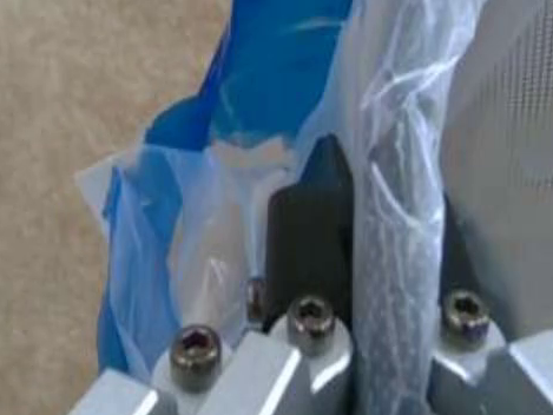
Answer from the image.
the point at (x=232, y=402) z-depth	8 centimeters.
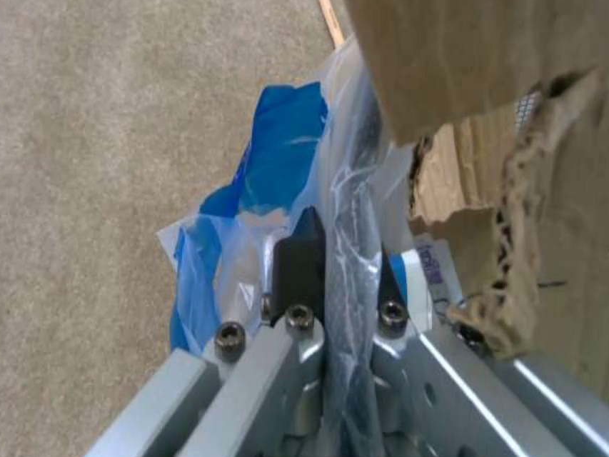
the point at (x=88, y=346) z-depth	35 centimeters.
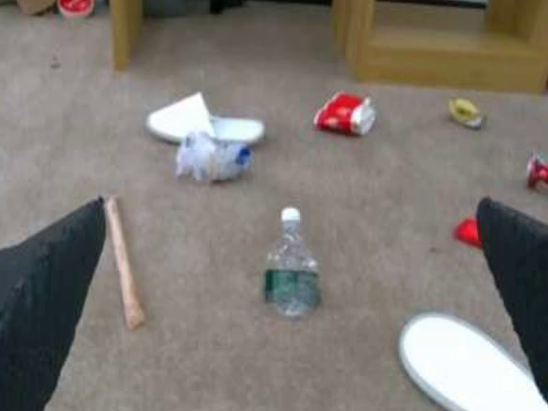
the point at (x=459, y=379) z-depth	60 centimeters.
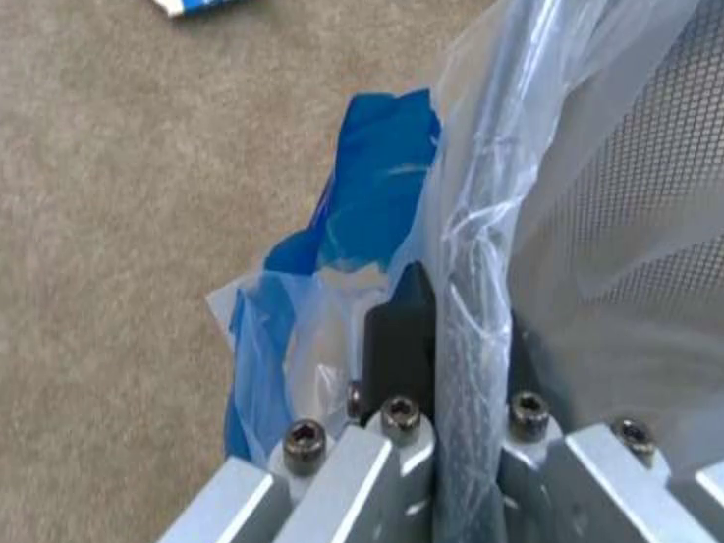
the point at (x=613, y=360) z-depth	23 centimeters.
